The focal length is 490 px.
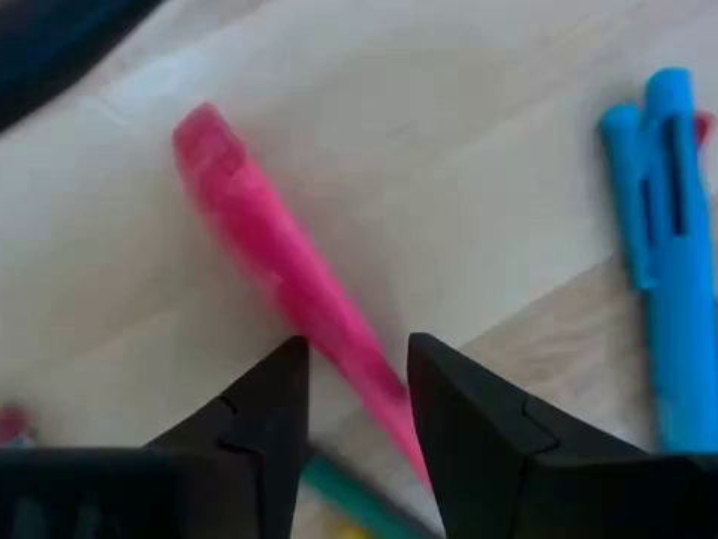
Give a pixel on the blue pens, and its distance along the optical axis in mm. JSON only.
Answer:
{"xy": [666, 225], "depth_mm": 119}

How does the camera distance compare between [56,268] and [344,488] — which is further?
[344,488]

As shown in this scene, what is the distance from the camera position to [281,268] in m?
0.10

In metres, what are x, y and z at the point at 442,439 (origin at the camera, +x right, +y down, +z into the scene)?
(0.014, 0.030, 0.086)

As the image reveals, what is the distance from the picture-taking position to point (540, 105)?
115mm

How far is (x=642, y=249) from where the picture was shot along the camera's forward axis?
0.12 m

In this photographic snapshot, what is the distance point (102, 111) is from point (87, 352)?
0.05 metres

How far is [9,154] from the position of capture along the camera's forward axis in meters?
0.09

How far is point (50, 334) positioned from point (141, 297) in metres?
0.02

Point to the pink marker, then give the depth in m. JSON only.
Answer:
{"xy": [286, 277], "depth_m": 0.101}

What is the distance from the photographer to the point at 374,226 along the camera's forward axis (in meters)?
0.11

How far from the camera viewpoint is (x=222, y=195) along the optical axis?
96mm

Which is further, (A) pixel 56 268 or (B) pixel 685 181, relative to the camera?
(B) pixel 685 181

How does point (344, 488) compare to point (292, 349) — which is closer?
point (292, 349)

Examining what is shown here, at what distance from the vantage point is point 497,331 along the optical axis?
0.402ft

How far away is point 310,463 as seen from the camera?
11.3 centimetres

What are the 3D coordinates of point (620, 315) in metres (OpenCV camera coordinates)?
(0.067, 0.012, 0.131)

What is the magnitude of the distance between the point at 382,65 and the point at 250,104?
29 millimetres
